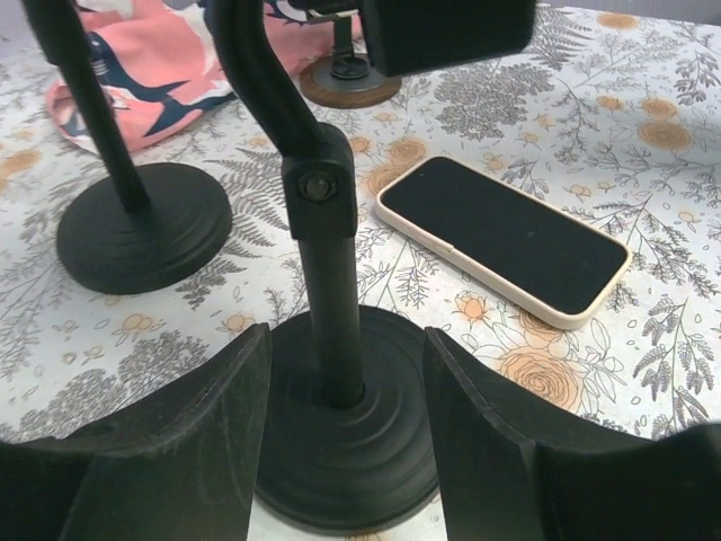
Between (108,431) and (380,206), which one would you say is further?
(380,206)

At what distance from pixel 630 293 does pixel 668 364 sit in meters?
0.05

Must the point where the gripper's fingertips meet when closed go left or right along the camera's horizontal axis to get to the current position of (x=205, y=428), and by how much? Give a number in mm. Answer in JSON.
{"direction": "left", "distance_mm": 24}

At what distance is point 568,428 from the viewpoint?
0.244 ft

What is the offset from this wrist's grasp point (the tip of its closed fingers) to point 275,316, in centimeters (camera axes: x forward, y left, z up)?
(12.6, 4.5, -0.6)

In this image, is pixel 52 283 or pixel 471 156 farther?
pixel 471 156

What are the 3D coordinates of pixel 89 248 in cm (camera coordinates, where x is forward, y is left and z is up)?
(29.3, 16.6, 1.3)

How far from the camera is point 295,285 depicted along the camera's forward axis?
0.29 metres

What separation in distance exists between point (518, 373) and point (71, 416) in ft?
0.74

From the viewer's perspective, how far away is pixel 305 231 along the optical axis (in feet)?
0.43

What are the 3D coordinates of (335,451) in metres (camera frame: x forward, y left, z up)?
(0.205, 0.011, -0.077)

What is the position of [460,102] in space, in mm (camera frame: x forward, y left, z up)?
(421, -86, 146)

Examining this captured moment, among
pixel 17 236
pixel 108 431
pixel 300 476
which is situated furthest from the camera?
pixel 17 236

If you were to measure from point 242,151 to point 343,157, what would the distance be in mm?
284

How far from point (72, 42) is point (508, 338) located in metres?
0.26

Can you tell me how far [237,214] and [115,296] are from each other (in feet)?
0.31

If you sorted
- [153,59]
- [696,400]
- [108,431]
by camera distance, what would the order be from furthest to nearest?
[153,59] → [696,400] → [108,431]

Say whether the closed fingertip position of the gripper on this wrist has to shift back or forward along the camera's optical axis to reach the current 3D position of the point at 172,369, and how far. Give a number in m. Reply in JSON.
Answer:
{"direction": "forward", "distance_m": 0.105}

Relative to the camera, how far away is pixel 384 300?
0.920ft

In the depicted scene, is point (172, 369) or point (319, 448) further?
point (172, 369)

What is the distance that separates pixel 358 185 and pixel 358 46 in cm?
21.8

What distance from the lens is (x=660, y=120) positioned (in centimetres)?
39.5

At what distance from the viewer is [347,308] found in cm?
16.4

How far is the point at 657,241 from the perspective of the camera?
30.5 centimetres

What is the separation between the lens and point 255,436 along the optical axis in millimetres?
125

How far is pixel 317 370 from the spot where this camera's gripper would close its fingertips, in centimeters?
9.0

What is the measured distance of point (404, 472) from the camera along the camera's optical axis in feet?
0.66
